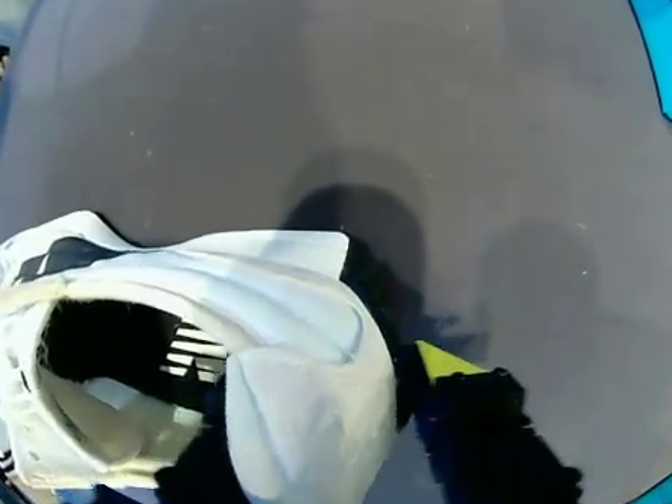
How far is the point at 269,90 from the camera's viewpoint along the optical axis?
147 millimetres

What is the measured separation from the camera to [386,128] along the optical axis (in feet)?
0.474

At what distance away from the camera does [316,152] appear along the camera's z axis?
148 millimetres

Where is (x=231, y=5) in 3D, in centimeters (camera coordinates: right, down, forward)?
(-6.8, -14.6, 14.3)

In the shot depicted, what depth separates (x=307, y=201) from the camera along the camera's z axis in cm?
15.0

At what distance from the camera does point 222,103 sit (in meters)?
0.149

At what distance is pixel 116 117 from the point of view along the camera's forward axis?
0.504ft

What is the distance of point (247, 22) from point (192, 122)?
6.6 centimetres

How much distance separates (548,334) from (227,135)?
205 millimetres

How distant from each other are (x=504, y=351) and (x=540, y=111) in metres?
0.134

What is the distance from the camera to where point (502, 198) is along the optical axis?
0.470 ft

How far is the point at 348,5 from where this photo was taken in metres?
0.139

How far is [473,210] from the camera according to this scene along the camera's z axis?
145 millimetres

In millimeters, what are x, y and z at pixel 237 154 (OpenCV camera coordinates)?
(-50, -48, 150)

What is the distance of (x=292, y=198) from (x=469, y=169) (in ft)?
0.286

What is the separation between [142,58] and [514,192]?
237 mm

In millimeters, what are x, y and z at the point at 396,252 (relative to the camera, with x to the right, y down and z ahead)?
(28, 0, 149)

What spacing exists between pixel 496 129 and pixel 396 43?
0.070 metres
